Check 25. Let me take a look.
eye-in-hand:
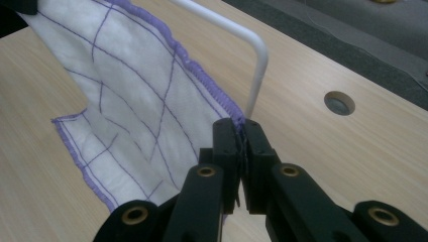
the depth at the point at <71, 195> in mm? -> 273 millimetres
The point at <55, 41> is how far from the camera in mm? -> 211 millimetres
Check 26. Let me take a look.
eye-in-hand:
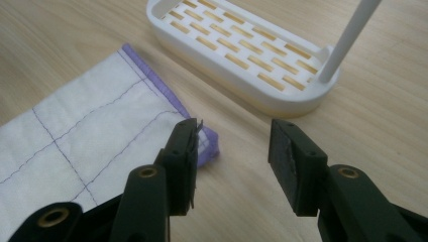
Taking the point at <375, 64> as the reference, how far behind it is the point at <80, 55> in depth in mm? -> 31 millimetres
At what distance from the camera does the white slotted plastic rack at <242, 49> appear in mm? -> 175 millimetres
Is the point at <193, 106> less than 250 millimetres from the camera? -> yes
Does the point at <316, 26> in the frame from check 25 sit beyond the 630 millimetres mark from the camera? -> yes
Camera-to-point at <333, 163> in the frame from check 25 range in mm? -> 300 millimetres
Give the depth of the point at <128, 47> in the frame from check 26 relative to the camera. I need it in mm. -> 199 millimetres
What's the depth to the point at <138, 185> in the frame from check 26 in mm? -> 61 millimetres
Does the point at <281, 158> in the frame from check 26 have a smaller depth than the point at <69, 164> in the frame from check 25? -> yes
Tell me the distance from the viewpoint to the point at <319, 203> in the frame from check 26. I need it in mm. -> 73 millimetres
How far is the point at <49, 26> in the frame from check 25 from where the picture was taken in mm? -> 203 millimetres
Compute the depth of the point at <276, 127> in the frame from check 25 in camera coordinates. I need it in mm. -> 328 millimetres
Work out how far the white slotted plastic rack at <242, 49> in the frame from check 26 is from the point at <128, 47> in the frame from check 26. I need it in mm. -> 104 millimetres
